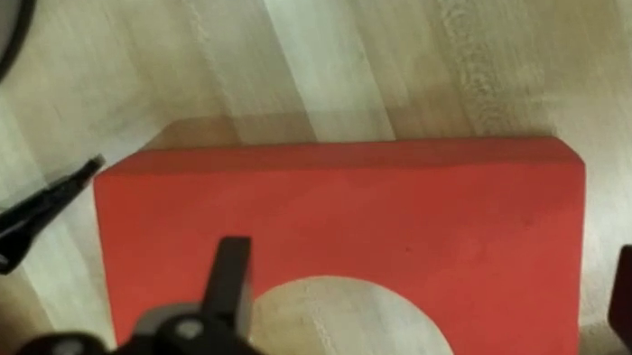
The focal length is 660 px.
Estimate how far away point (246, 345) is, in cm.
11.0
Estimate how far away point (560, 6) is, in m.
0.211
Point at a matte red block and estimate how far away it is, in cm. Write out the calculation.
Location: (385, 220)
Endpoints: (104, 264), (580, 264)
Apparent size = 580 - 104 = 476 px
Real size ~ 15.1 cm
Depth = focal length * real size / apparent size = 660 * 15.1 / 476 = 20.9 cm
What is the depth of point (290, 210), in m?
0.205
